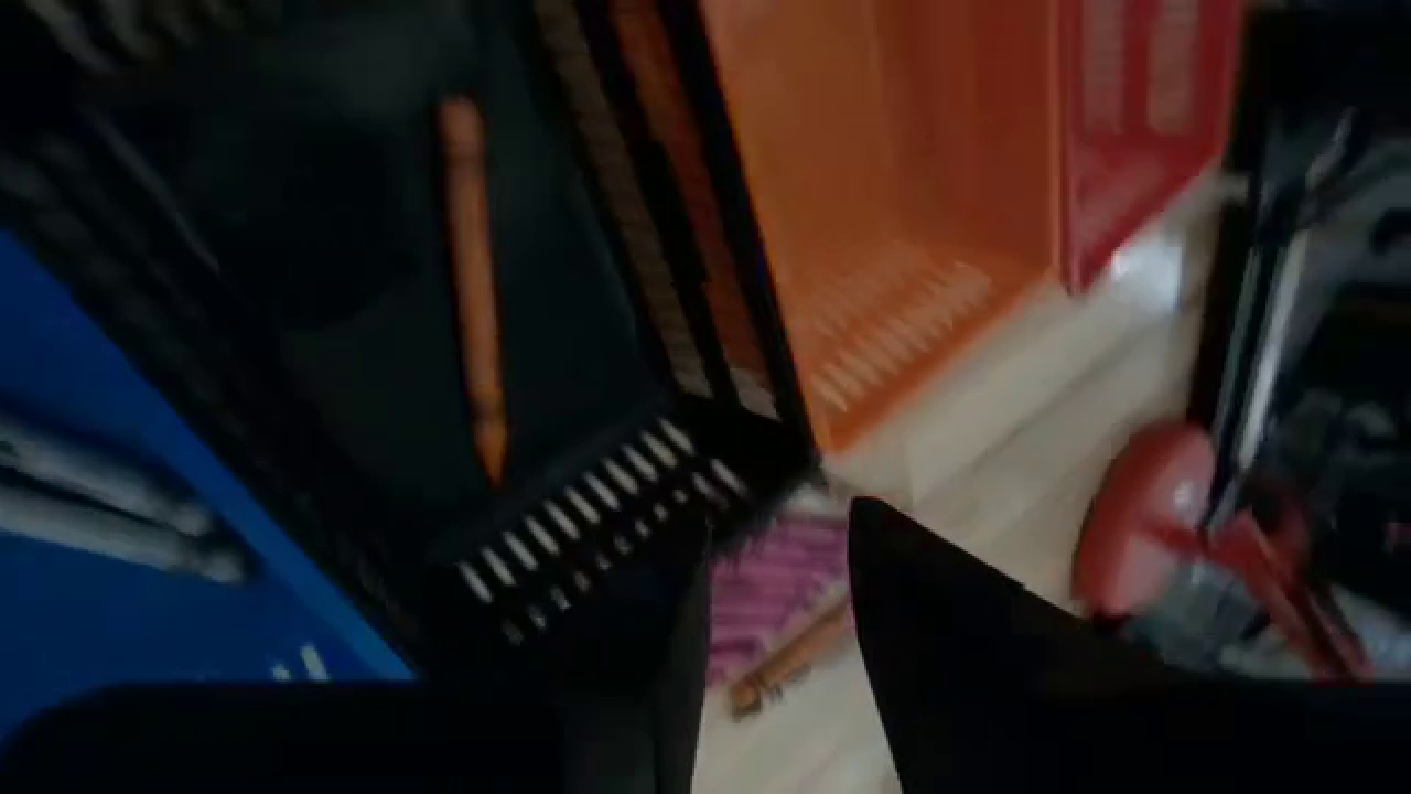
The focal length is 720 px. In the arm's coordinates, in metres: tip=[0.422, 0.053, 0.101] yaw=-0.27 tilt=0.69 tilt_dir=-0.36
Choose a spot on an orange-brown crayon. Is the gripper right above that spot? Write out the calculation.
Orange-brown crayon: pixel (470, 287)
Going straight down, the gripper lands at: (501, 347)
Gap right in the image ≈ -0.006 m
Gap up in the image ≈ 0.017 m
Image right, in the arm's axes = (cos(yaw), sin(yaw)) = (cos(-0.27), sin(-0.27)) = (0.964, -0.267)
Image up, in the arm's axes = (-sin(yaw), cos(yaw)) = (0.267, 0.964)
Move = gap right * image right + gap up * image up = -0.006 * (0.964, -0.267) + 0.017 * (0.267, 0.964) = (-0.001, 0.018) m
Goal = tip + move = (0.422, 0.053) + (-0.001, 0.018) = (0.421, 0.071) m
Length of the move = sqrt((-0.001)^2 + 0.018^2) = 0.018 m
Lined up (within 0.02 m)? 0.018 < 0.02, so yes
